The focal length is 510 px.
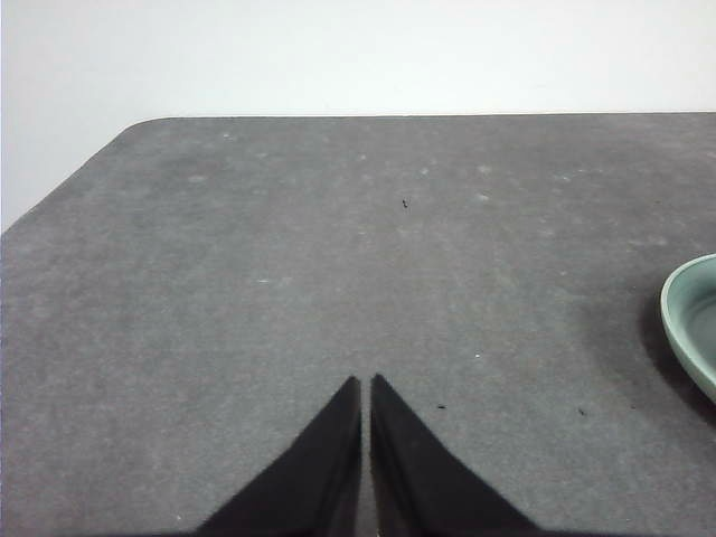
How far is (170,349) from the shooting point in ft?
1.003

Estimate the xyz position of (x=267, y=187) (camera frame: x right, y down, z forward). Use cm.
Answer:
(-9.8, -8.1, 50.4)

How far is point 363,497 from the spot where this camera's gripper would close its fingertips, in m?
0.124

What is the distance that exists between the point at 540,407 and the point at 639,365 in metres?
0.073

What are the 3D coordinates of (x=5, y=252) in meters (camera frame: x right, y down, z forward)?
(-0.284, -0.013, 0.400)

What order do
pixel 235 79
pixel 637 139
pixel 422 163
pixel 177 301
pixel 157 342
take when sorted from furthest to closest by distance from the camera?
1. pixel 235 79
2. pixel 637 139
3. pixel 422 163
4. pixel 177 301
5. pixel 157 342

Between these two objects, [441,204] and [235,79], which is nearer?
[441,204]

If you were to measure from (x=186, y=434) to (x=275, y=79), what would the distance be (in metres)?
0.530

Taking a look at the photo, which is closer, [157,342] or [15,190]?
[157,342]

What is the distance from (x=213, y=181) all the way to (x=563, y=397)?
1.283ft

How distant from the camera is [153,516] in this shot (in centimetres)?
21.8

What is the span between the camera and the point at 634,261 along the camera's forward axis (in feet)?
1.279

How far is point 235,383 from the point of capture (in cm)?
28.2

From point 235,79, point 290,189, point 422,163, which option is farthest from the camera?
point 235,79

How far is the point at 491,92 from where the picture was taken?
0.688m

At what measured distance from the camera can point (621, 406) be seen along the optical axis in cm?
26.8

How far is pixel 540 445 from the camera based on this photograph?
24.8cm

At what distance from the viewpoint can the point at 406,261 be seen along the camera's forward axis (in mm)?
390

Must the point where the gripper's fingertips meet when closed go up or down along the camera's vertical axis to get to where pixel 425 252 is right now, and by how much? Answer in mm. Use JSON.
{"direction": "up", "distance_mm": 43}

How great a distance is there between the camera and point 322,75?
667 millimetres

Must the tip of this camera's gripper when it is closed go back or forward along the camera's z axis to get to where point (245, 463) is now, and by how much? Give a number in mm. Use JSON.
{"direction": "forward", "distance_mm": 116}

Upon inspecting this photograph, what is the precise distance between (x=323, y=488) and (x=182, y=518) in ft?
0.571

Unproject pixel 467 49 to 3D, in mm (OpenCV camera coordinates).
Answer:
(130, -283, 658)

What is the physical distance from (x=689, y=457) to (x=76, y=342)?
340 millimetres

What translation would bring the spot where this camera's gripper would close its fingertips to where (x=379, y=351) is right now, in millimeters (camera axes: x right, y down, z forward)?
(7, 20, 181)

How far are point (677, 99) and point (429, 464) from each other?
800 mm

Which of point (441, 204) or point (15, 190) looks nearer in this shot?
point (441, 204)
